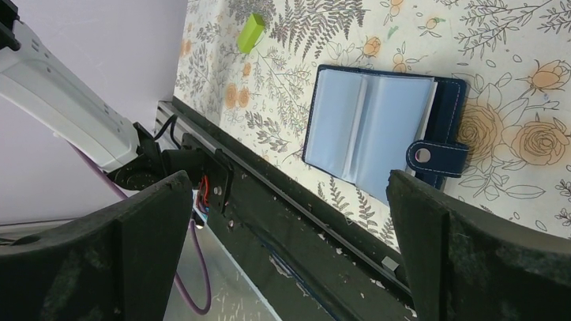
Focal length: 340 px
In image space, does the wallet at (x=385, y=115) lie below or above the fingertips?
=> above
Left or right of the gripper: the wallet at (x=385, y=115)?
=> right
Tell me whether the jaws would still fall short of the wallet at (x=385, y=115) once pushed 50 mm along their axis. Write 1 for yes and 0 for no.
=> 1
